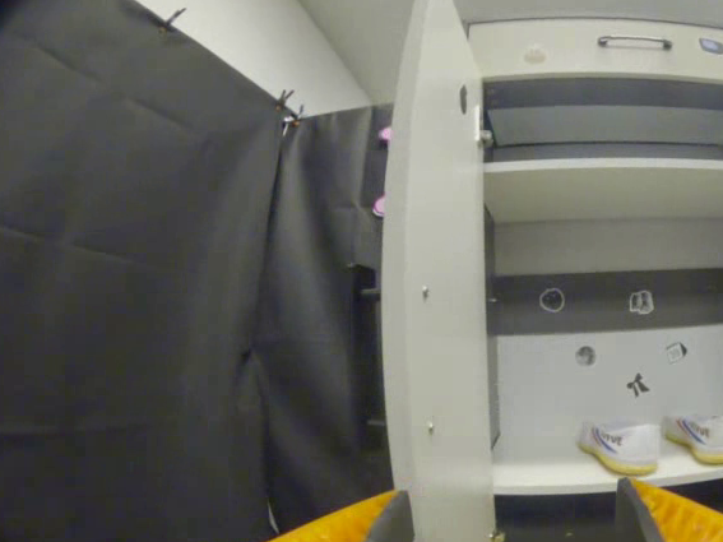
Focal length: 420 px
How far away does pixel 202,333 sit from the point where this was shot? Report lengths in mm. approx. 1035 mm
Work out how far pixel 402,315 is from the camera's viewpoint. Report lengths in mm. approx. 248 mm
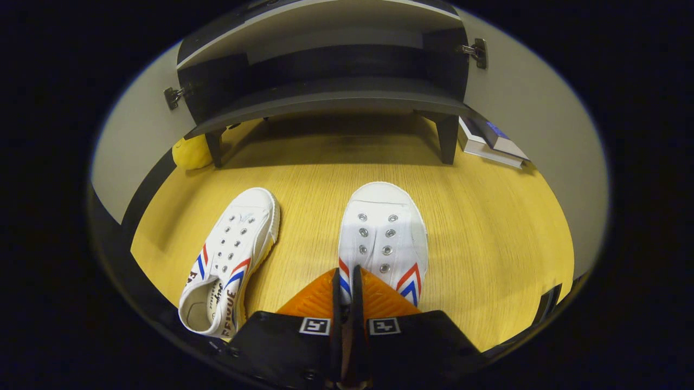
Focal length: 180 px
How far away does pixel 396,169 sit from the point where this was shot? Report lengths in mm. approx. 250 mm
Work out how far pixel 272,292 is from the camera's viewpoint. Report lengths in mm. approx. 146 mm
